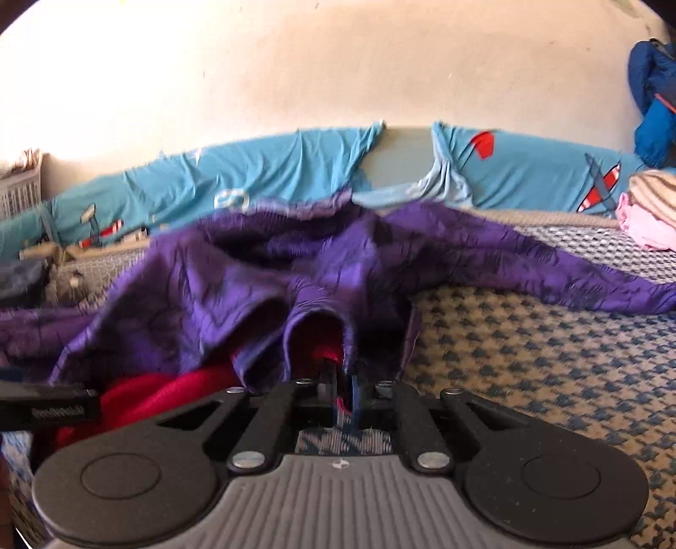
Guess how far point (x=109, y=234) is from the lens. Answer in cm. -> 56.3 cm
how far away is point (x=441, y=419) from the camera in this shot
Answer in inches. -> 3.2 in
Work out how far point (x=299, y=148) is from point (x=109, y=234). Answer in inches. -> 18.4 in
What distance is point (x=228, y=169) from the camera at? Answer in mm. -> 526 mm
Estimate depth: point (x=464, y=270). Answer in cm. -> 31.1 cm
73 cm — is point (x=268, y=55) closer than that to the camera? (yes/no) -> yes
